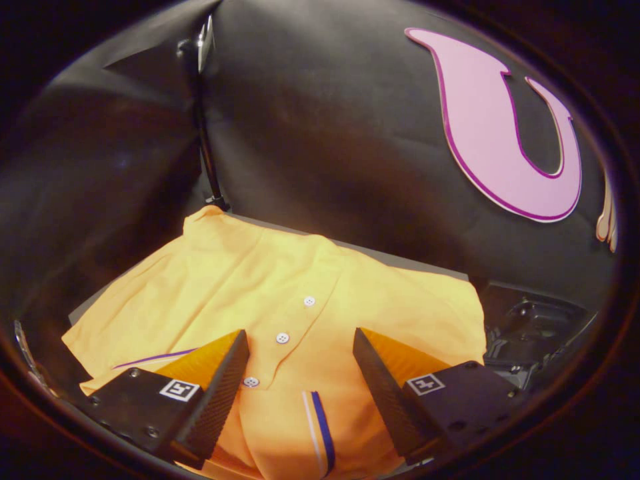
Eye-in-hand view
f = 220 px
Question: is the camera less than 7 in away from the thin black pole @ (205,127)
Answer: No.

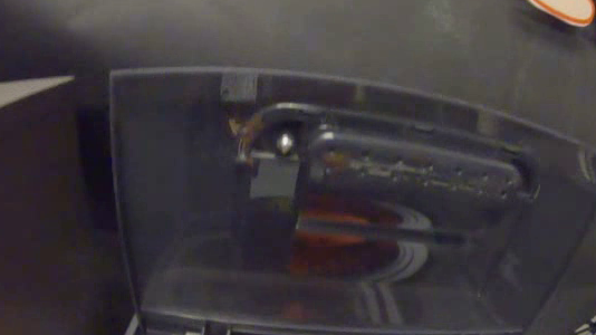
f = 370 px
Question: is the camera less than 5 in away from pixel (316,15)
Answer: No.

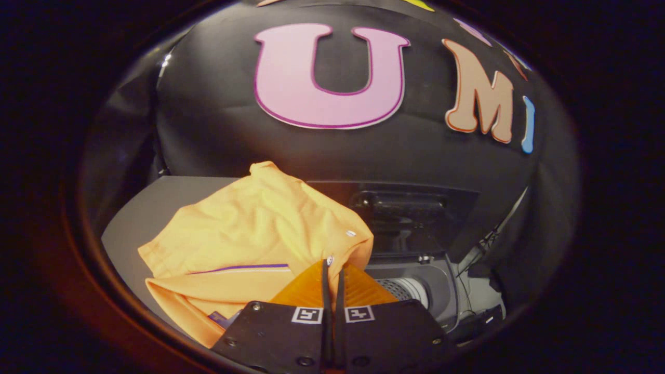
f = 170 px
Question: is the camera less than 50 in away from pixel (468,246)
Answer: Yes.

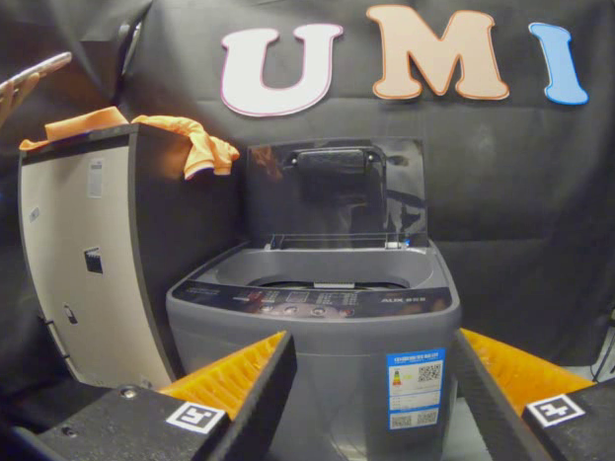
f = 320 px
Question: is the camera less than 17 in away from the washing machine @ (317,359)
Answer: Yes.

